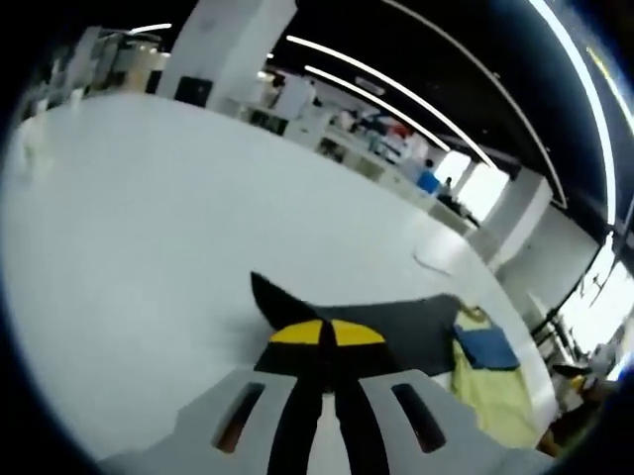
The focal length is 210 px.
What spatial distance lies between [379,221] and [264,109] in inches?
79.23

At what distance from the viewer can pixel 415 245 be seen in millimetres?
550

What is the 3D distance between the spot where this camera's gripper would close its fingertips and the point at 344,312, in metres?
0.126

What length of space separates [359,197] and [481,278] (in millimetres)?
612

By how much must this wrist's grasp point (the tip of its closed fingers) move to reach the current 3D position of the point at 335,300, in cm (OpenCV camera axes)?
(1.5, 3.4, 12.6)

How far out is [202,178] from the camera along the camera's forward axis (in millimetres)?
323

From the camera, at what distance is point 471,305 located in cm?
42.3

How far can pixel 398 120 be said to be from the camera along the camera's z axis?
575.1 centimetres

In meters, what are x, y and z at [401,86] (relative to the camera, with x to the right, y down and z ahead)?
(1.794, -3.428, 3.844)

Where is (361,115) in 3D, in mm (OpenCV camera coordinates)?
(1048, -3441, 5456)

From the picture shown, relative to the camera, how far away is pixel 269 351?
7.5 cm

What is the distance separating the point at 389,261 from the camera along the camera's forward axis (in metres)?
0.401

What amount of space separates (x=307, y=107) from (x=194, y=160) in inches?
77.24

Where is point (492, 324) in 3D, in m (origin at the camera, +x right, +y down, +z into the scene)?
(0.442, 0.243, 0.383)

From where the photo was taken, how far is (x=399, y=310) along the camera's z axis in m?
0.290

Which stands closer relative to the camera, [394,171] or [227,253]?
[227,253]

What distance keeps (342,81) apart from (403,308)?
637.9 cm

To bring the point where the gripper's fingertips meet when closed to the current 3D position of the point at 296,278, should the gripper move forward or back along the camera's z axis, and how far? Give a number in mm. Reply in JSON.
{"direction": "forward", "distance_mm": 127}

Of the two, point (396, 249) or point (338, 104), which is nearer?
point (396, 249)

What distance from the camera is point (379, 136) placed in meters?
5.574

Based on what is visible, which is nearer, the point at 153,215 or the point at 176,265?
the point at 176,265

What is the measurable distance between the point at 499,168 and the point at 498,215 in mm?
1801

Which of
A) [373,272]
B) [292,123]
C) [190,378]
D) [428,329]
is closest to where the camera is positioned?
[190,378]

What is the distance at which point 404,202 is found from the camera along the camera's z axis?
0.983 meters

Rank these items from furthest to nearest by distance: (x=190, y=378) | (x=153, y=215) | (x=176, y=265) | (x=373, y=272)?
(x=373, y=272)
(x=153, y=215)
(x=176, y=265)
(x=190, y=378)

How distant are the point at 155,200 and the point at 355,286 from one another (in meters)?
0.315

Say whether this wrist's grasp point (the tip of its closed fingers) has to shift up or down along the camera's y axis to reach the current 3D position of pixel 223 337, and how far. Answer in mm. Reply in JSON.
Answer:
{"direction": "down", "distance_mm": 39}
